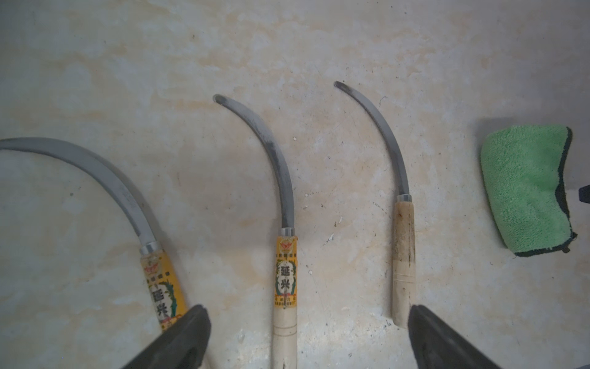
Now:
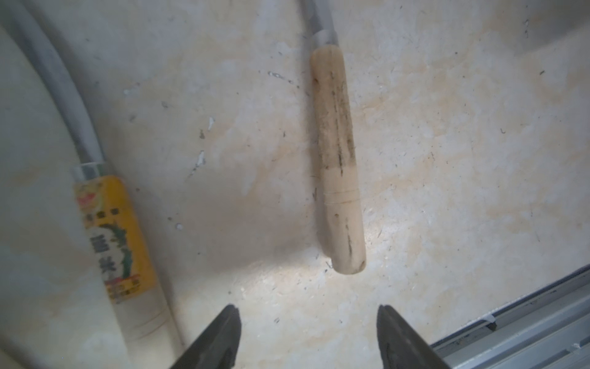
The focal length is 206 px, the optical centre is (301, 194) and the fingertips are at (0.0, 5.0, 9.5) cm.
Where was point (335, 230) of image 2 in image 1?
[401, 298]
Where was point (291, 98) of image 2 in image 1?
[381, 217]
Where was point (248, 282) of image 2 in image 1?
[338, 320]
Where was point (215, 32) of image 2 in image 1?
[353, 179]
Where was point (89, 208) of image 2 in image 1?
[287, 250]
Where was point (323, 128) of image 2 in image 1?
[401, 239]
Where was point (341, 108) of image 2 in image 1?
[412, 232]
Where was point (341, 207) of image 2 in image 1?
[407, 284]
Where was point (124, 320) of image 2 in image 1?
[284, 320]
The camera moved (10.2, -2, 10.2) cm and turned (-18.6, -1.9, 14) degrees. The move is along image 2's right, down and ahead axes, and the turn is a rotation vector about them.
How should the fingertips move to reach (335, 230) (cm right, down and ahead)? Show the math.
In image 1: (401, 298)
Lens distortion: small
Corrected for the turn = (401, 298) rotated by (18.6, 1.9, -14) degrees = (414, 200)
Parallax in x = 414 - 335 = 79 px
Pixels from centre = 414 - 301 = 113 px
Depth = (focal length * move right - pixels from centre * move ahead) / parallax = (206 * 10.2 - 113 * 10.2) / 79 = (2101.2 - 1152.6) / 79 = 948.6 / 79 = 12.0 cm
Right of the camera = (x - centre x) * depth / focal length = (335 - 301) * 12.0 / 206 = 2.0 cm
Down from the camera = (y - centre y) * depth / focal length = (230 - 194) * 12.0 / 206 = 2.1 cm
From the fingertips = (right, down, depth) - fingertips = (2.0, 2.1, 12.0) - (0.0, 5.0, 9.5) = (2.0, -2.9, 2.5) cm
If I closed now, would that point be between the fingertips? no
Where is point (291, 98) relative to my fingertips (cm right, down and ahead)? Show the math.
In image 1: (381, 217)
Lens distortion: small
Corrected for the turn = (381, 217) rotated by (18.6, 1.9, -14) degrees = (387, 128)
Parallax in x = 387 - 291 = 96 px
Pixels from centre = 387 - 301 = 86 px
Depth = (focal length * move right - pixels from centre * move ahead) / parallax = (206 * 10.2 - 86 * 10.2) / 96 = (2101.2 - 877.2) / 96 = 1224 / 96 = 12.8 cm
Right of the camera: about -0.6 cm
Down from the camera: about -5.5 cm
From the fingertips = (right, down, depth) - fingertips = (-0.6, -5.5, 12.8) - (0.0, 5.0, 9.5) = (-0.6, -10.5, 3.3) cm
If I closed now, would that point be between the fingertips? no
